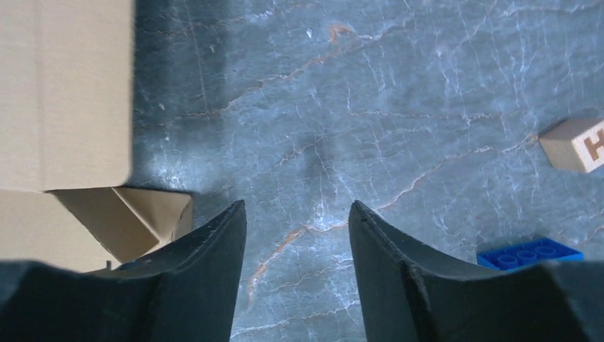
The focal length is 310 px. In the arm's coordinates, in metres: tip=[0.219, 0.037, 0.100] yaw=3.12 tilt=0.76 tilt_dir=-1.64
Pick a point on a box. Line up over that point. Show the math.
Box: pixel (63, 83)
Spot straight below the gripper: (293, 177)
Gap right in the image: about -0.115 m
Gap up in the image: about 0.061 m
Image right, in the arm's axes = (cos(yaw), sin(yaw)) = (cos(3.12), sin(3.12)) = (-1.000, 0.022)
Image up, in the arm's axes = (-sin(yaw), cos(yaw)) = (-0.022, -1.000)
Move = gap right * image right + gap up * image up = -0.115 * (-1.000, 0.022) + 0.061 * (-0.022, -1.000) = (0.114, -0.064) m
New position = tip + move = (0.219, 0.037) + (0.114, -0.064) = (0.333, -0.027) m
Distance to move = sqrt(0.114^2 + (-0.064)^2) = 0.131 m
Lined up before moving (within 0.02 m)? 0.131 >= 0.02, so no
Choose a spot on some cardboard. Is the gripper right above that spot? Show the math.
Cardboard: pixel (122, 220)
Spot straight below the gripper: (293, 177)
Gap right in the image: about -0.124 m
Gap up in the image: about -0.027 m
Image right, in the arm's axes = (cos(yaw), sin(yaw)) = (cos(3.12), sin(3.12)) = (-1.000, 0.022)
Image up, in the arm's axes = (-sin(yaw), cos(yaw)) = (-0.022, -1.000)
Move = gap right * image right + gap up * image up = -0.124 * (-1.000, 0.022) + (-0.027) * (-0.022, -1.000) = (0.125, 0.024) m
New position = tip + move = (0.219, 0.037) + (0.125, 0.024) = (0.344, 0.061) m
Distance to move = sqrt(0.125^2 + 0.024^2) = 0.127 m
Lined up (within 0.02 m)? 0.127 >= 0.02, so no
